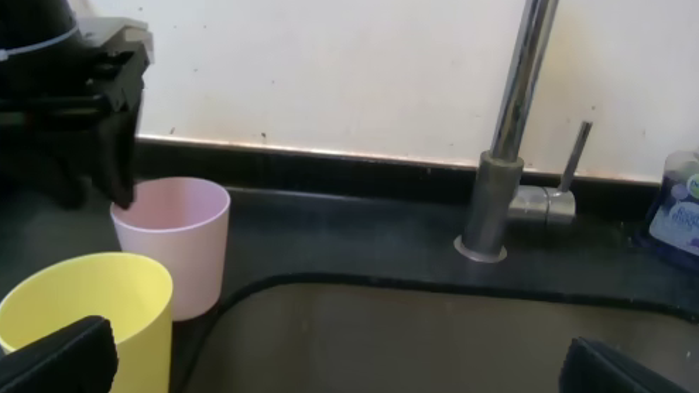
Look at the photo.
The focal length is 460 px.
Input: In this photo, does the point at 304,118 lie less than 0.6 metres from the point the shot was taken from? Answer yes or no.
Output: Yes.
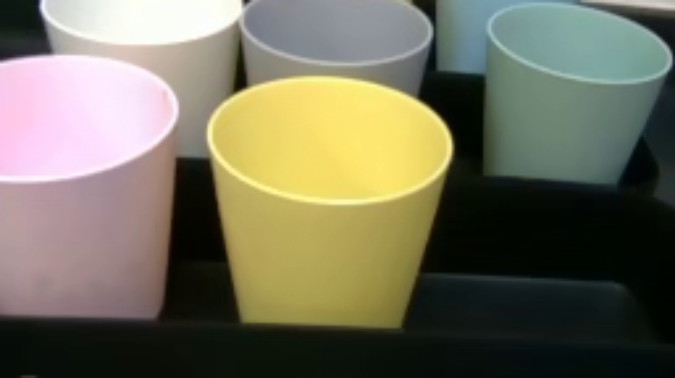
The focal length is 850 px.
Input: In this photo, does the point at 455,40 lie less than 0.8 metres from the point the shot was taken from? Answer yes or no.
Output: Yes.
